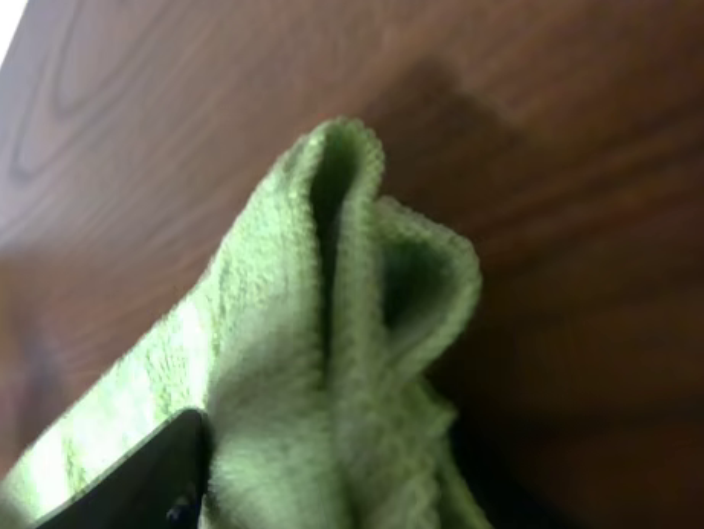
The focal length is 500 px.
Between pixel x=315, y=450 and pixel x=57, y=194, the one that comes first in depth is pixel x=315, y=450.
From pixel x=500, y=318 to pixel x=301, y=259 it is 0.038 meters.
The depth of pixel x=600, y=381 is 0.079 meters.
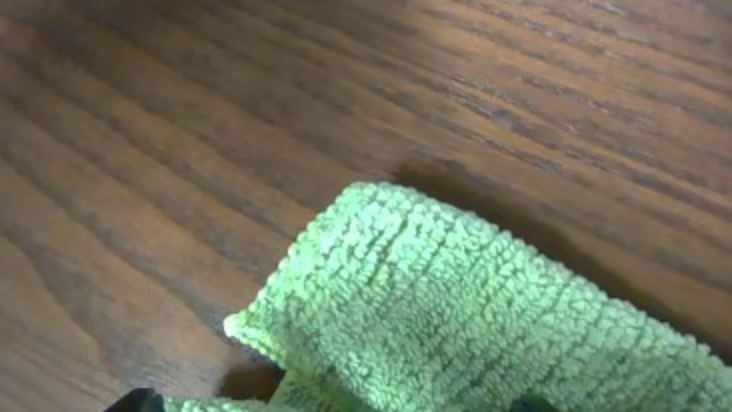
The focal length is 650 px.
Between pixel x=717, y=77 and pixel x=499, y=371, the one that comes first in depth is pixel x=499, y=371.
From pixel x=589, y=115 to pixel x=495, y=103 it is 0.020 meters.
The depth of pixel x=589, y=115 is 0.145 meters.
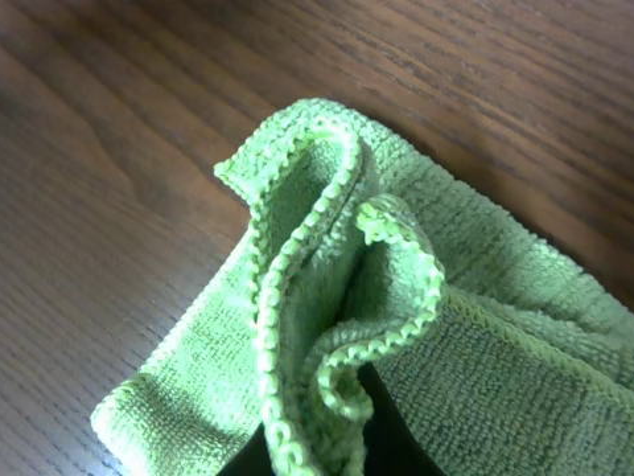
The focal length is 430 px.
Between pixel x=289, y=389 and pixel x=168, y=435, the one that comes first in depth is pixel x=289, y=389.
From pixel x=289, y=389 to pixel x=168, y=435 it is 0.074 meters.
The depth of pixel x=246, y=358 is 0.127 meters.
